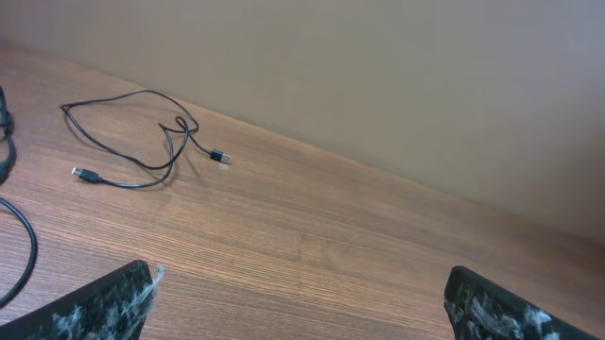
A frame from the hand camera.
depth from camera for the spot at column 342, row 61
Answer in cm. Leave out the unit. Answer: 56.9
Of the spot at column 241, row 312 and the spot at column 568, row 132, which one is farther from the camera? Answer: spot at column 568, row 132
am i right that the spot at column 476, row 176 is further from camera than the spot at column 377, row 223
(yes/no) Answer: Yes
Along the viewing direction, how far away is the spot at column 327, row 122? Answer in cm. Leave out the unit. Answer: 62.9
Find the depth of the spot at column 148, row 130. Answer in cm. Leave out the unit. Answer: 45.8
Measure the straight-line distance from the spot at column 568, row 132 to the spot at column 327, row 122. Answer in cm. Leave out the unit. Answer: 52.3
How much is the distance from the spot at column 241, row 312 to the spot at column 377, row 223? Answer in cm. Leave out the unit. Answer: 27.8
